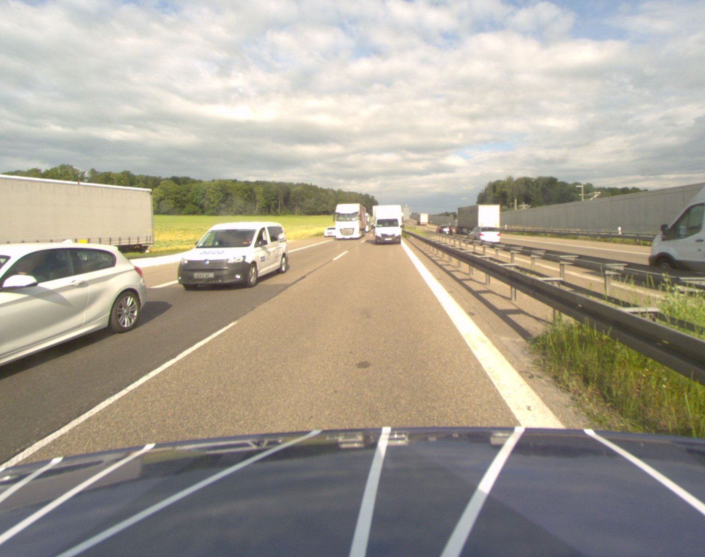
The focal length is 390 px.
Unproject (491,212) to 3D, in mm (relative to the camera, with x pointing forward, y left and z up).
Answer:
(43307, -16149, 7485)

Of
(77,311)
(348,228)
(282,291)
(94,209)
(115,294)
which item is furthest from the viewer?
(348,228)

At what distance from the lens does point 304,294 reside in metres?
9.99

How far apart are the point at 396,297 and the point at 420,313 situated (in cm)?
171

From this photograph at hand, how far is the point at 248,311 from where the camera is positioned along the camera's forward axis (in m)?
8.33

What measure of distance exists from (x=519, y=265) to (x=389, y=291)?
293 inches

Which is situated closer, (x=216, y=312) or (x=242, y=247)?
(x=216, y=312)

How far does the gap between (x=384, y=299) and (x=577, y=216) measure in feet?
160

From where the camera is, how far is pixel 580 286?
9826mm

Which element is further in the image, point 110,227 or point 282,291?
point 110,227

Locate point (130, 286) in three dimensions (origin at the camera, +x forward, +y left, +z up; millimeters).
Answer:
(6663, 3467, -97)

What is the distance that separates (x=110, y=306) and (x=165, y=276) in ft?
31.9

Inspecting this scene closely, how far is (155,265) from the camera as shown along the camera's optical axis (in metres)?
20.6

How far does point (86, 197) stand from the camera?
66.0ft

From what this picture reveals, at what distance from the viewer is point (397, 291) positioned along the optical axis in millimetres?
9822

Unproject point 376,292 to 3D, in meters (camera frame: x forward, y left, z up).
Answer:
(9.91, -0.67, -0.32)

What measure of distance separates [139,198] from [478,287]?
2040cm

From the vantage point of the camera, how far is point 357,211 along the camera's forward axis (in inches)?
1654

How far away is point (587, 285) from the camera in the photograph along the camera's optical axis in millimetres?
9825

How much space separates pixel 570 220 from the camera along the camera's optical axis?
162 ft

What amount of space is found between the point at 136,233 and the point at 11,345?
20.2 meters

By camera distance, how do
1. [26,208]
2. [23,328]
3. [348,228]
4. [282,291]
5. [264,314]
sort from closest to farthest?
[23,328] → [264,314] → [282,291] → [26,208] → [348,228]

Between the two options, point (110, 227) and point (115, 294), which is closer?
point (115, 294)
